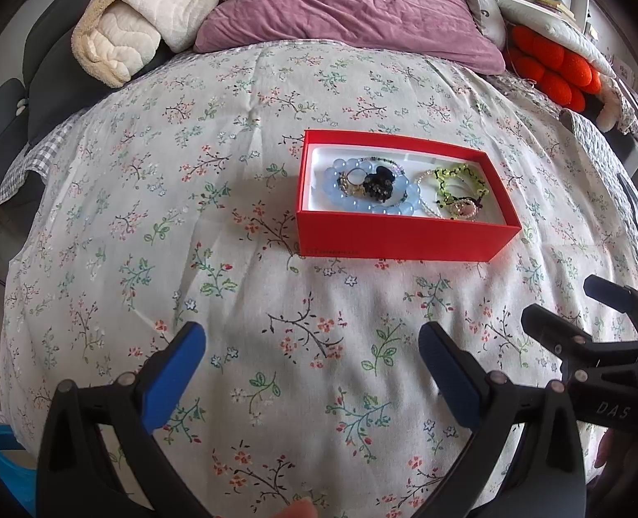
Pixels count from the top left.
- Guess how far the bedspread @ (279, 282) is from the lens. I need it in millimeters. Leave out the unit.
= 187
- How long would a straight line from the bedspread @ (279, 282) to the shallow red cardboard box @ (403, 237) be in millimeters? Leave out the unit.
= 96
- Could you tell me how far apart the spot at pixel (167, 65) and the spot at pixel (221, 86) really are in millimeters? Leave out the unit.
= 360
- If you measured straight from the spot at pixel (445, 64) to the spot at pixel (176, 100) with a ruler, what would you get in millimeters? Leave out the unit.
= 514
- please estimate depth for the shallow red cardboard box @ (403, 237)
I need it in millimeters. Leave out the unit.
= 174
